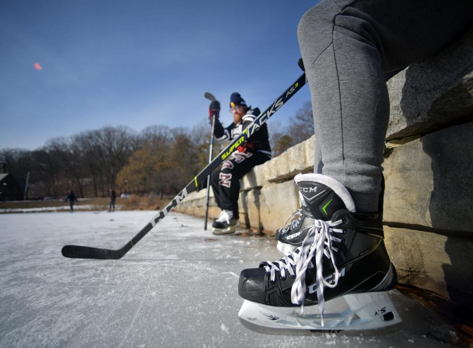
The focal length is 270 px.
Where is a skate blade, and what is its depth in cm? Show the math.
Position in the image: (343, 322)
Edges: (241, 321), (397, 315)
Span in pixels = √((397 - 241)² + (321 - 315)²) = 156 px
Actual span ≈ 27.5 cm
Depth = focal length × actual span / span in pixels = 270 × 27.5 / 156 = 47.6 cm
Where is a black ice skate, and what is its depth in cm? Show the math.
Position in the image: (325, 270)
Edges: (270, 330), (377, 214)
Span in pixels = √((377 - 270)² + (330 - 214)²) = 158 px
Actual span ≈ 27.7 cm
Depth = focal length × actual span / span in pixels = 270 × 27.7 / 158 = 47.3 cm
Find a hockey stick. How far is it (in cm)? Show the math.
Position in the image: (191, 185)
Edges: (73, 258), (305, 80)
Span in pixels = √((305 - 73)² + (258 - 80)²) = 292 px
Actual span ≈ 110.5 cm
Depth = focal length × actual span / span in pixels = 270 × 110.5 / 292 = 102.2 cm
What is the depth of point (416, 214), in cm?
61.4
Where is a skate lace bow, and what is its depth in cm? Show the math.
Position in the image: (305, 261)
Edges: (291, 300), (330, 221)
Span in pixels = √((330 - 291)² + (300 - 221)²) = 88 px
Actual span ≈ 15.4 cm
Depth = focal length × actual span / span in pixels = 270 × 15.4 / 88 = 47.2 cm
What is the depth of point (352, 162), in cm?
47.2
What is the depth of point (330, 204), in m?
0.482
